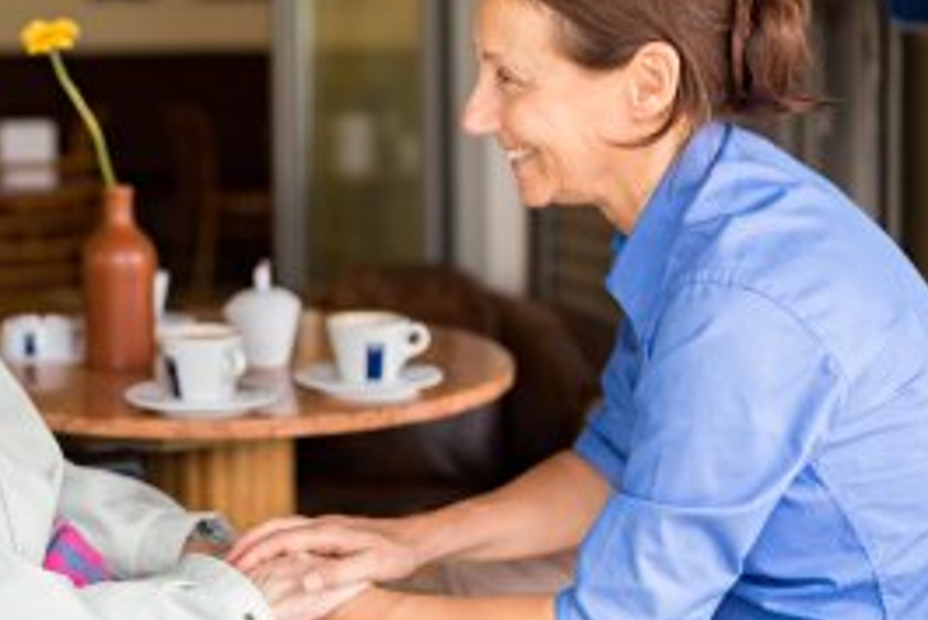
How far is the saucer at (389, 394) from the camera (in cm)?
290.4
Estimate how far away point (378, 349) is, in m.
2.91
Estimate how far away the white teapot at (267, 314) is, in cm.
311.9
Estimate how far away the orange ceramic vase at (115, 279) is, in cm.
310.0
